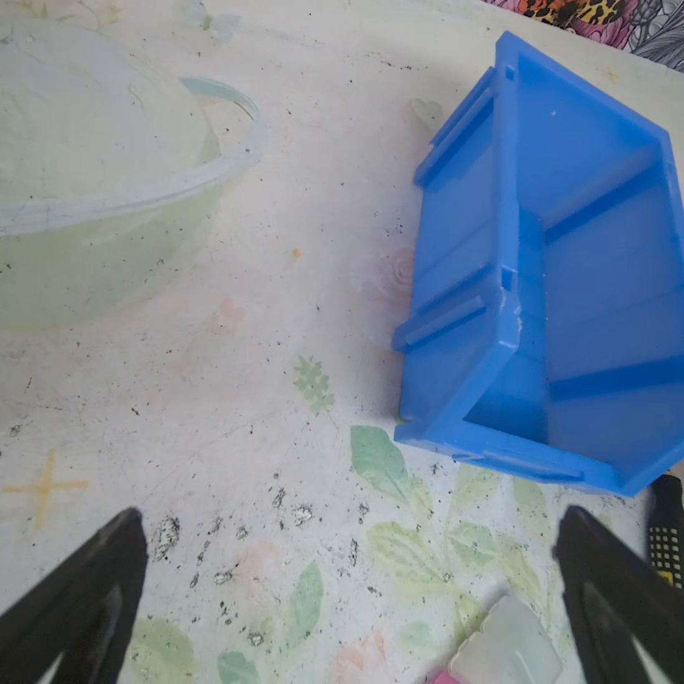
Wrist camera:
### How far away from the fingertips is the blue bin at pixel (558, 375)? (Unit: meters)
Looks like 0.266 m.

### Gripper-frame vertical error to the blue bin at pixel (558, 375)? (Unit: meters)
Move the gripper 0.102 m down.

